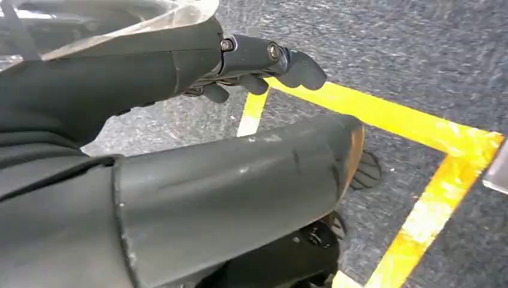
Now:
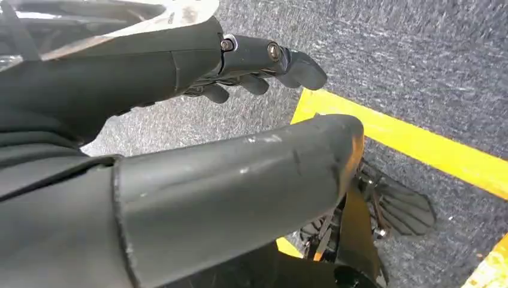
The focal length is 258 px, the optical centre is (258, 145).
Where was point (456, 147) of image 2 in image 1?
[393, 107]
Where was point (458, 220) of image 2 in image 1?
[398, 170]
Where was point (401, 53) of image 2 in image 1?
[342, 24]
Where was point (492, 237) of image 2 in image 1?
[424, 180]
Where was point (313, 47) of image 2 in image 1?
[261, 22]
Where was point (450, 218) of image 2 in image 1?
[392, 169]
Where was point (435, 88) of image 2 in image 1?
[373, 55]
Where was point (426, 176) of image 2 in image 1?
[370, 135]
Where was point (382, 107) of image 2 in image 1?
[330, 76]
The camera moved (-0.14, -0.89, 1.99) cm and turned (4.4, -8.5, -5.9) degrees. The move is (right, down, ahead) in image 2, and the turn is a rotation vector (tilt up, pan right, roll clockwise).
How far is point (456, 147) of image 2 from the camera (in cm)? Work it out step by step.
Match in image 1: (393, 107)
Lens distortion: small
Without the rotation = (393, 107) rotated by (-4.4, 8.5, 5.9) degrees = (448, 142)
Disparity in x = 448 - 456 = -8 px, too small to triangulate
Estimated depth ≈ 43.6 cm
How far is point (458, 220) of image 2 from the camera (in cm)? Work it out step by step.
Match in image 1: (398, 170)
Lens distortion: small
Without the rotation = (398, 170) rotated by (-4.4, 8.5, 5.9) degrees = (450, 212)
Disparity in x = 450 - 458 = -8 px, too small to triangulate
Estimated depth ≈ 43.7 cm
